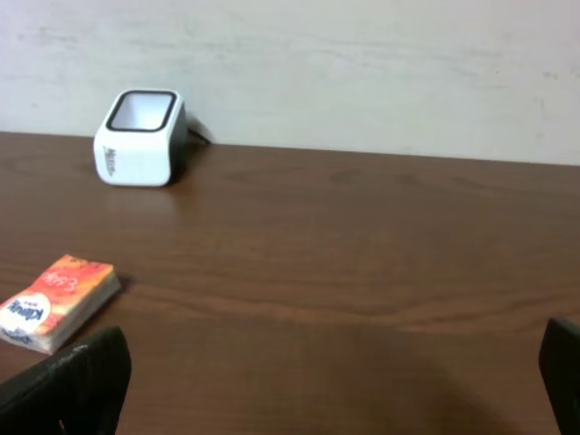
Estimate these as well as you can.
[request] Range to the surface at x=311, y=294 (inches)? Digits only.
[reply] 13.8
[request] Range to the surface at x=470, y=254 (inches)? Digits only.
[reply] 15.5
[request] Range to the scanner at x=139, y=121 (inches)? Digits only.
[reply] 20.3
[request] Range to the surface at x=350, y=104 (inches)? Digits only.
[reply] 22.7
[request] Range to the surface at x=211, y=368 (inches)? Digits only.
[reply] 11.3
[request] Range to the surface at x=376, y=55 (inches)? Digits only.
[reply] 21.2
